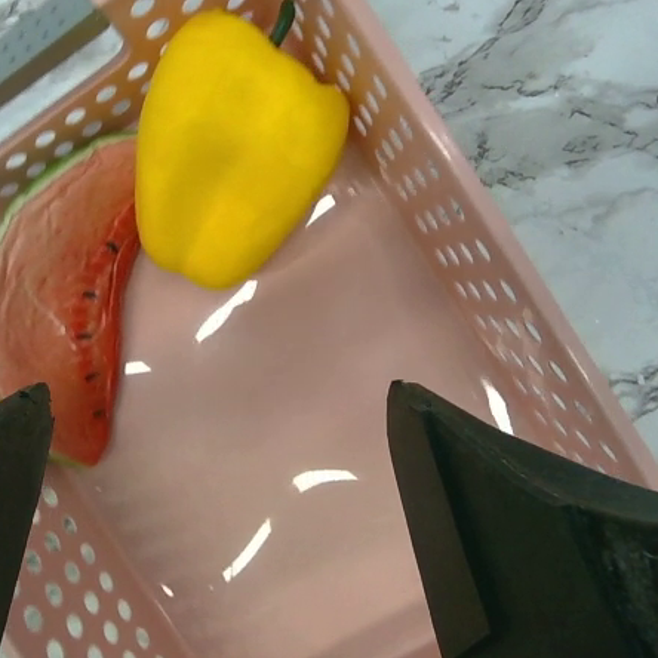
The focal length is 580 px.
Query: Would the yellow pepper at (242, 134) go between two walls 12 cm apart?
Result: yep
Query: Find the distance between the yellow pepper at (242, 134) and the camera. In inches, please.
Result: about 7.2 in
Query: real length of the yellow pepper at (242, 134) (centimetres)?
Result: about 10.0 cm
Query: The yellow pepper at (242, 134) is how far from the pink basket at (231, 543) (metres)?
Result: about 0.181 m
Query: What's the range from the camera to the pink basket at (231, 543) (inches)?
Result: about 10.5 in
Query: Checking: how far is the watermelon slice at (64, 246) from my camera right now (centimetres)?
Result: about 23.4 cm
